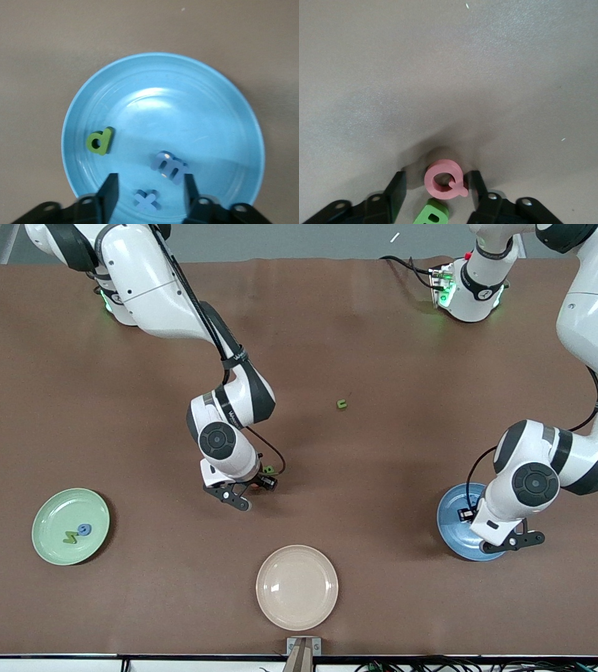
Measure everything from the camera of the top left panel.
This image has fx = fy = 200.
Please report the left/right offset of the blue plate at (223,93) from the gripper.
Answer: 2.5 inches right
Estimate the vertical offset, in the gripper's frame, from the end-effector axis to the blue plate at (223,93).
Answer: 3.2 inches up
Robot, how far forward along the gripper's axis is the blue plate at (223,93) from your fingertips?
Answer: 0.8 inches
